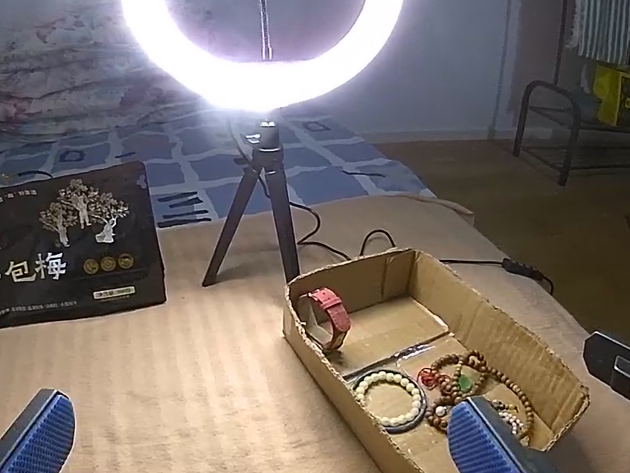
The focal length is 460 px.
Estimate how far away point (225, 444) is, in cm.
36.1
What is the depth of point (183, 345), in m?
0.462
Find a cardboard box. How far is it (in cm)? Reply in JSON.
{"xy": [413, 312], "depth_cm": 48.4}
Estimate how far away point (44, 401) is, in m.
0.095
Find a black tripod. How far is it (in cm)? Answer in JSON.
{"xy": [265, 161], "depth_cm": 46.8}
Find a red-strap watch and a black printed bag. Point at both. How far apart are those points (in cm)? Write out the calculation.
Red-strap watch: at (327, 302), depth ≈ 41.3 cm
Black printed bag: at (59, 249), depth ≈ 47.6 cm
Gap across the image ≈ 28.8 cm
Depth gap = 47.6 - 41.3 = 6.3 cm
Straight-line distance = √(gap across the image² + depth gap²) = √(28.8² + 6.3²) = 29.5 cm
